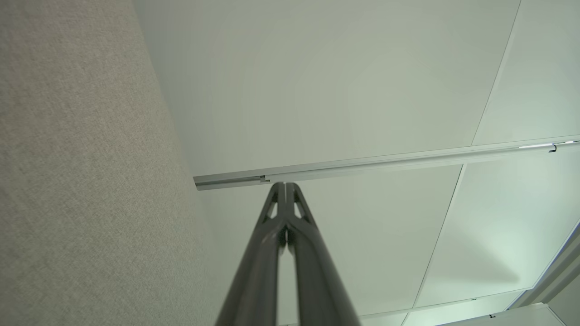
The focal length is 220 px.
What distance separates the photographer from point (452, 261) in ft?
3.156

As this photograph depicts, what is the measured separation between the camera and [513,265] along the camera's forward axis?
3.290ft

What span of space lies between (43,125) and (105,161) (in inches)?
2.30

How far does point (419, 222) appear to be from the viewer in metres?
0.843

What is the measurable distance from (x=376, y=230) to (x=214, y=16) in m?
0.868

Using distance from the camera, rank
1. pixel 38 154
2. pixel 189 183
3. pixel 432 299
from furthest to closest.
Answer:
pixel 432 299 → pixel 189 183 → pixel 38 154

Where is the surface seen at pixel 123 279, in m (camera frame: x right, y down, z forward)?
(-0.151, 0.111, 0.198)

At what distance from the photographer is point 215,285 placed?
1.429 feet

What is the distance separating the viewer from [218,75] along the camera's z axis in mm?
564

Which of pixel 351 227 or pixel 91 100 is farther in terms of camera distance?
pixel 351 227

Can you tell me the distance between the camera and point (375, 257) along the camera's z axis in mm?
939

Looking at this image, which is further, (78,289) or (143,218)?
(143,218)

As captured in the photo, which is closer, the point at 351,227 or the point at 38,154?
the point at 38,154

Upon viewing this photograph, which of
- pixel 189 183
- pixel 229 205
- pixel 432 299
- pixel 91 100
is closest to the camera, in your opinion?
pixel 91 100

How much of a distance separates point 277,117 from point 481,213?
85.4 centimetres

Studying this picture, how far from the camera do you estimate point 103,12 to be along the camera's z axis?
0.694 ft

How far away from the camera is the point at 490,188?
767 millimetres

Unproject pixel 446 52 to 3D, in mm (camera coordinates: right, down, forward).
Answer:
(395, -265, 541)

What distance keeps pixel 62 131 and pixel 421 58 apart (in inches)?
26.57

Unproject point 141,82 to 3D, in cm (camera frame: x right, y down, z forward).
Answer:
(-17.7, -9.2, 26.5)

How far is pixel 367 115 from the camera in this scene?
0.628 m

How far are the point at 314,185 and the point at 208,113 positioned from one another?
1.338ft

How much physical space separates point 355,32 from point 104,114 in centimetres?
52.0
